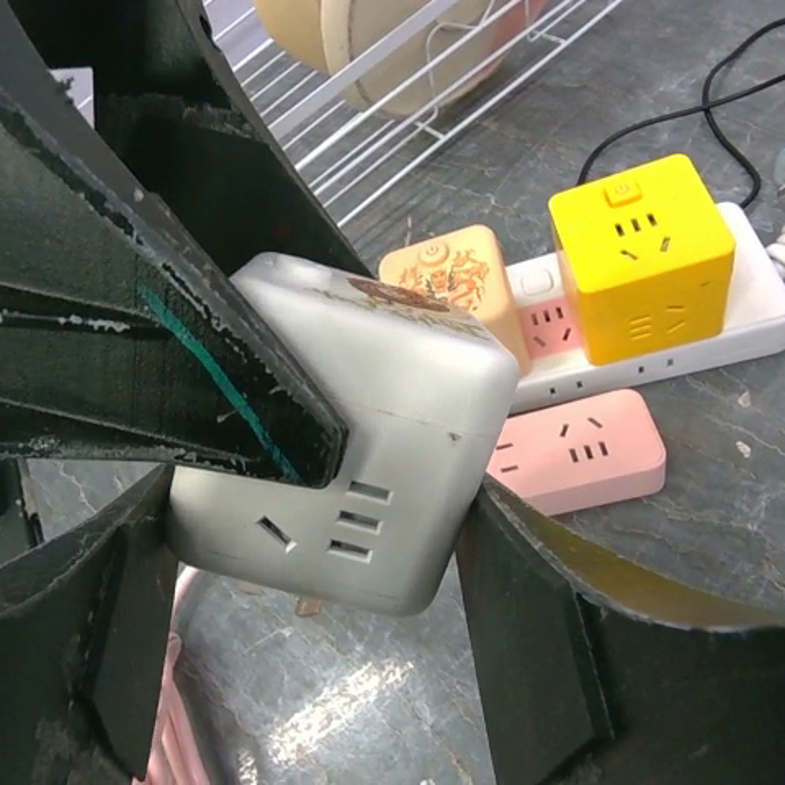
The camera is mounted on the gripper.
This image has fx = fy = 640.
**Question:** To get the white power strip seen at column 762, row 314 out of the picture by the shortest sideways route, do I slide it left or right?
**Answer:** right

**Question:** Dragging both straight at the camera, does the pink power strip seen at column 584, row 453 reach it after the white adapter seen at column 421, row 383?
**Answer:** yes

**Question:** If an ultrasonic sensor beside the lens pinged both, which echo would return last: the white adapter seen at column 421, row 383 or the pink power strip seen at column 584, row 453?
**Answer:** the pink power strip

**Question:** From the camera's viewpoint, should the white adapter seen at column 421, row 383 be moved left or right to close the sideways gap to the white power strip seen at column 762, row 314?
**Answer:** right

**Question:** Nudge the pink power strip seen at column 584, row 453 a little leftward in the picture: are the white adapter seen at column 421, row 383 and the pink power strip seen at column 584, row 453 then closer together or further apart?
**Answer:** closer together

